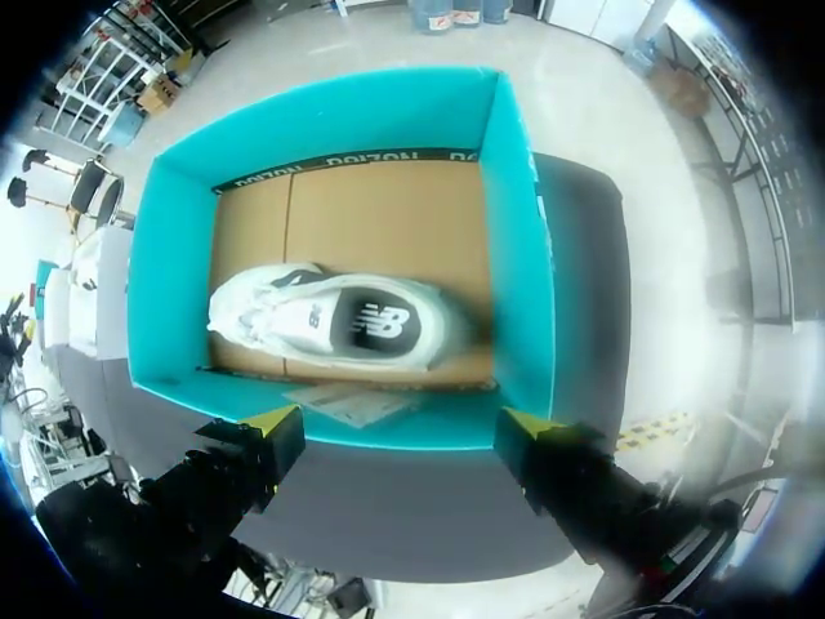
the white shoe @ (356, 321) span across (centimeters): 8.1
